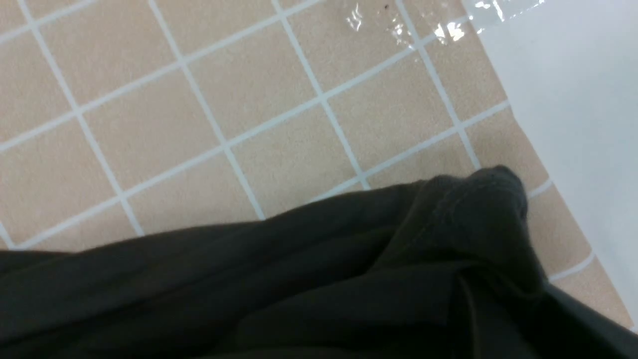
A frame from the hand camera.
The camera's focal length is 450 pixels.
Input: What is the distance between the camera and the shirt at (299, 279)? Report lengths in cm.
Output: 17.3 cm
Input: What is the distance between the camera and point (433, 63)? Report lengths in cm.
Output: 20.4 cm
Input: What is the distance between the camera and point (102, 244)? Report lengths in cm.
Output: 18.5 cm
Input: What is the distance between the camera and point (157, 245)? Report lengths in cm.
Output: 17.5 cm
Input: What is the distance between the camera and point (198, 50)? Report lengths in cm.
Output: 18.9 cm
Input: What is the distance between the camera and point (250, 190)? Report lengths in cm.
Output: 19.1 cm
